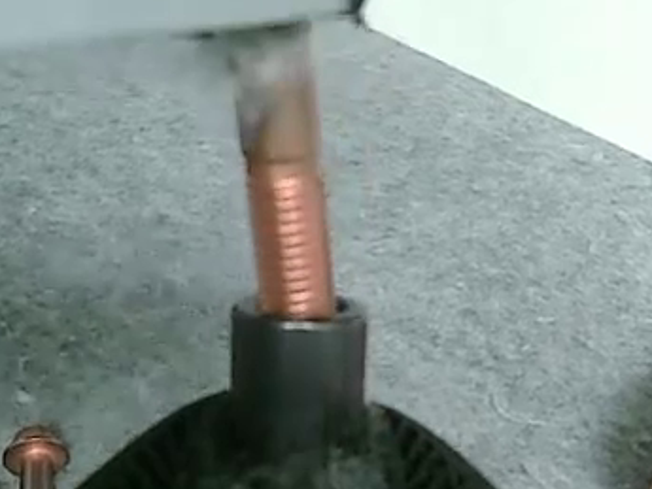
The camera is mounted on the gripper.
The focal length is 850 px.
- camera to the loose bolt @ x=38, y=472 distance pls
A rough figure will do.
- It's 28 centimeters away.
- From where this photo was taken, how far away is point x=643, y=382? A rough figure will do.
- It's roughly 35 centimeters from the lens.
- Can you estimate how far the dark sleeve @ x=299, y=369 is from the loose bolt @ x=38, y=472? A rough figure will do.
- ~20 centimeters
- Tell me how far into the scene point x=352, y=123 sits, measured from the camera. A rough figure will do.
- 53 centimeters or so.
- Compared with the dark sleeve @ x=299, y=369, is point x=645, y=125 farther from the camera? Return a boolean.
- true
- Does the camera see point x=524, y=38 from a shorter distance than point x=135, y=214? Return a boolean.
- false
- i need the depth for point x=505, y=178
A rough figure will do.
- Looks like 49 centimeters.
